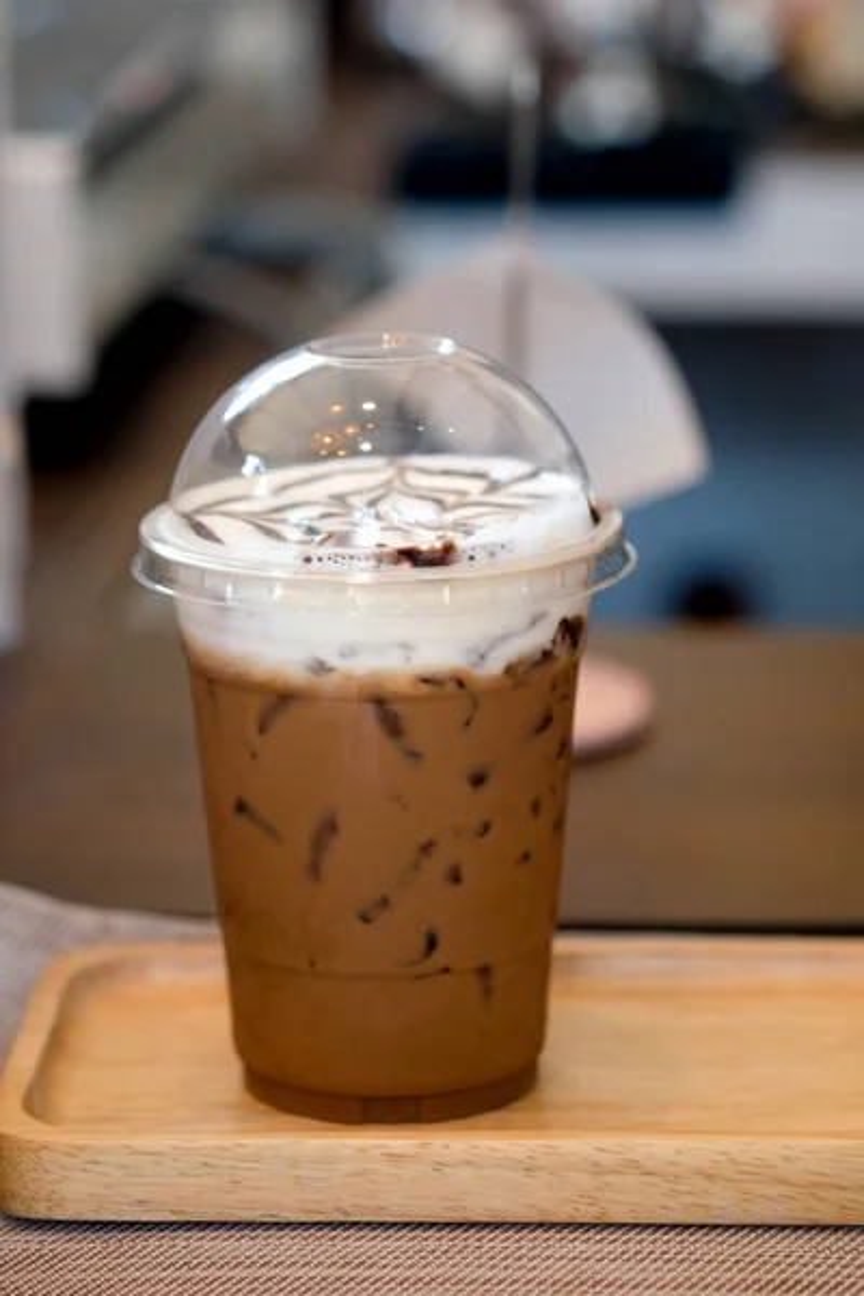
What is the depth value of the plastic cup seen at [387, 711] in centimetres? Answer: 61.4 centimeters
Is the clear dome lid seen at [376, 476] out past 110 centimeters from the camera? Yes or no? Answer: no
Would you say the point at [765, 968] is behind the point at [424, 687], depth-wise, from the camera's view? Yes or no? Answer: yes
Would the point at [586, 806] be farther from the viewpoint than the point at [264, 875]? Yes or no? Answer: yes
Roughly how far is the clear dome lid seen at [376, 476] from the point at [264, 875] in the actual scene in centimetres? Answer: 8.2 centimeters
